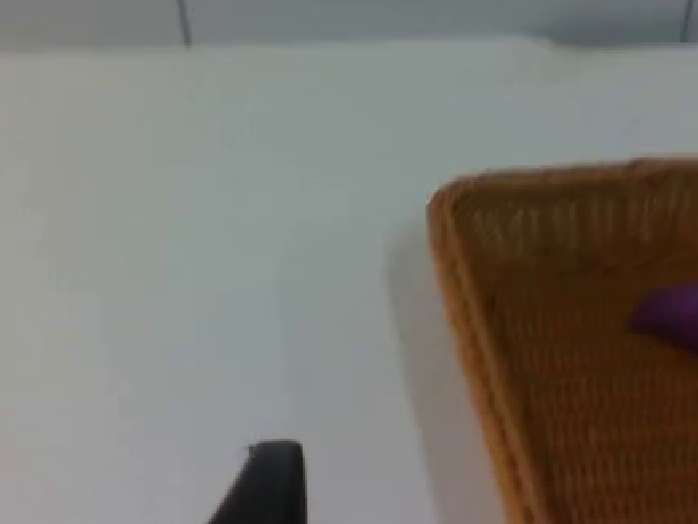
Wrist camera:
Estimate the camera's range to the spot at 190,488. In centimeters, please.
49.0
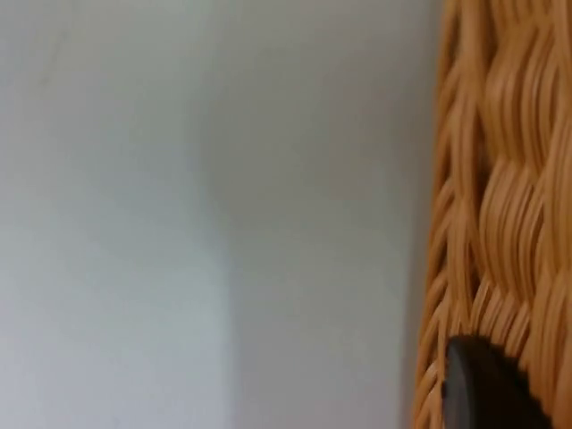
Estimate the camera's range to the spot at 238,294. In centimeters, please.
16.0
